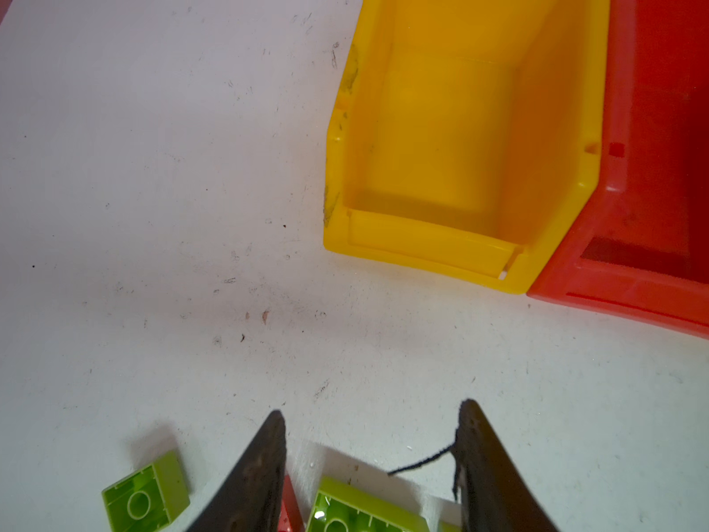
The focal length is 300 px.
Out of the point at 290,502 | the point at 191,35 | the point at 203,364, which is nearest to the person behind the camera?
the point at 290,502

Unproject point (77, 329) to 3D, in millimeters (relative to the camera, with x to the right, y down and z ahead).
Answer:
(-195, 41, 204)

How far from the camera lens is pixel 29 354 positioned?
0.201 meters

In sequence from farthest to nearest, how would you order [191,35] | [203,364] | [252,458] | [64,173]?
[191,35] → [64,173] → [203,364] → [252,458]

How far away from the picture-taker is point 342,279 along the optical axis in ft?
0.676

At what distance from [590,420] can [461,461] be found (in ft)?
0.502

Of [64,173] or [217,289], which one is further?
[64,173]

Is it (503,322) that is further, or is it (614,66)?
(503,322)

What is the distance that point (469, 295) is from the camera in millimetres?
202

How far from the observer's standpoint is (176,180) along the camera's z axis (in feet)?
0.733

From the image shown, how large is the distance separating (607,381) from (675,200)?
12.4 centimetres

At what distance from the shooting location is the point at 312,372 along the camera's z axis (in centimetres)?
19.5

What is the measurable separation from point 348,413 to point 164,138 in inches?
9.34

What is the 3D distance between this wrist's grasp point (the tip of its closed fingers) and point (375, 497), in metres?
0.118

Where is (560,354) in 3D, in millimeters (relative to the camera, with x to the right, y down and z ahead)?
(130, 53, 194)

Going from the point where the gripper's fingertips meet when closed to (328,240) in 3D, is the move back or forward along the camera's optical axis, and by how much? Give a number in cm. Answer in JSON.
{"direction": "forward", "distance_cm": 8.2}

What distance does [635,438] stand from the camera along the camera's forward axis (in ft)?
0.606

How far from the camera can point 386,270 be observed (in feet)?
0.678

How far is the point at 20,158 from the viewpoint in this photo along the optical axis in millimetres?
230

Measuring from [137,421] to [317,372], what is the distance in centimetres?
12.2

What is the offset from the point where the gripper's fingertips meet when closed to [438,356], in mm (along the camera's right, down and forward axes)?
(58, 5, 101)

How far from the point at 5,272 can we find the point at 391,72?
324 mm

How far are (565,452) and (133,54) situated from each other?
42.4 centimetres

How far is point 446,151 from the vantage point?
0.718 ft

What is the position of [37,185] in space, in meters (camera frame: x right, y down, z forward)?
(-0.250, -0.059, 0.226)

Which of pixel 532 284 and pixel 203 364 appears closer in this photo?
pixel 532 284

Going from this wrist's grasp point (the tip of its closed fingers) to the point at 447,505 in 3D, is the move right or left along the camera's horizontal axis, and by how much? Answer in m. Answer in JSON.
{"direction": "right", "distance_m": 0.059}
